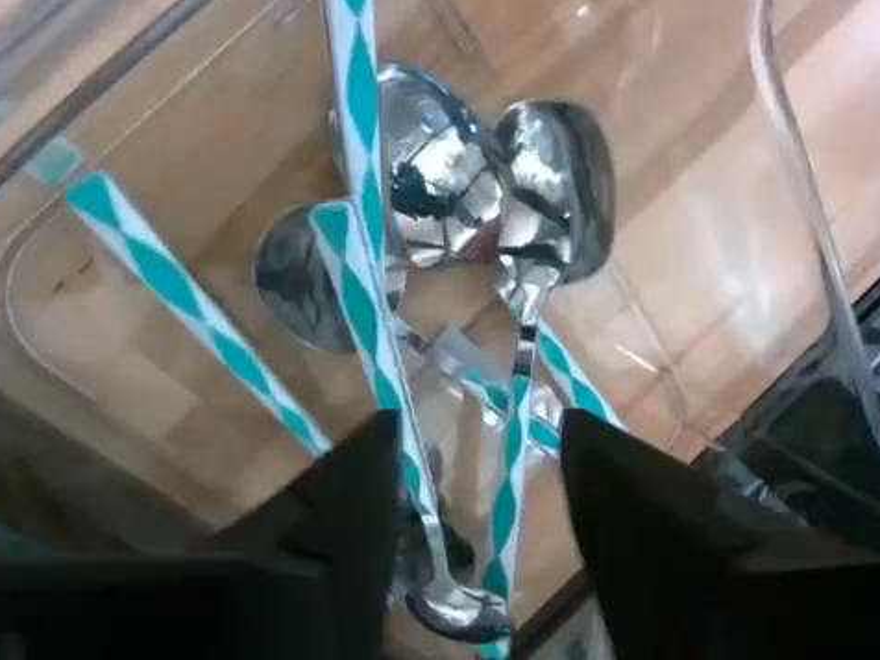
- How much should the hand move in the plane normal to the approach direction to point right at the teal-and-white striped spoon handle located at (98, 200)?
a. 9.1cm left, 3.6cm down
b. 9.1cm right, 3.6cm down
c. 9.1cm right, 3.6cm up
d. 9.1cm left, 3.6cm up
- d
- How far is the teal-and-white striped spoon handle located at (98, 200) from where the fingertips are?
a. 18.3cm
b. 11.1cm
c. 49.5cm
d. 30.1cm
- b
